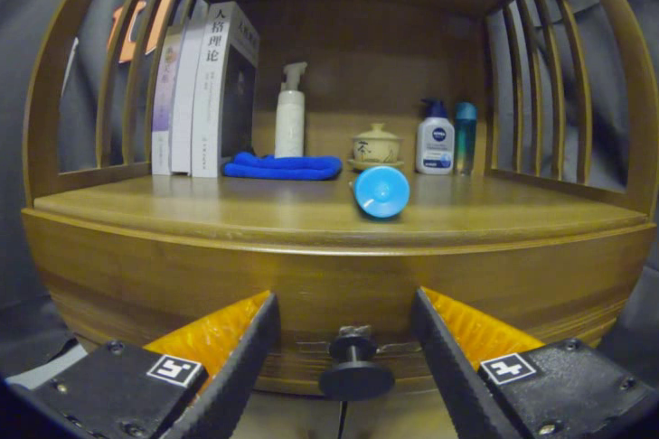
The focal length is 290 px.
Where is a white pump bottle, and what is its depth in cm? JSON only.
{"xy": [292, 103], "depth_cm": 43.0}
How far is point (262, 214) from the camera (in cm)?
17.2
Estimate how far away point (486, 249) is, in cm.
13.9
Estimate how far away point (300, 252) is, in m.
0.14
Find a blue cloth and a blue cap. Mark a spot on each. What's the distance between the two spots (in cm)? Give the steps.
Blue cloth: pixel (249, 166), depth ≈ 33.7 cm
Blue cap: pixel (381, 184), depth ≈ 17.3 cm
Offset in the image plane ≈ 14.0 cm
Depth offset = 33.7 − 17.3 = 16.4 cm
Distance = √(offset in the image plane² + depth offset²) = √(14.0² + 16.4²) = 21.6 cm
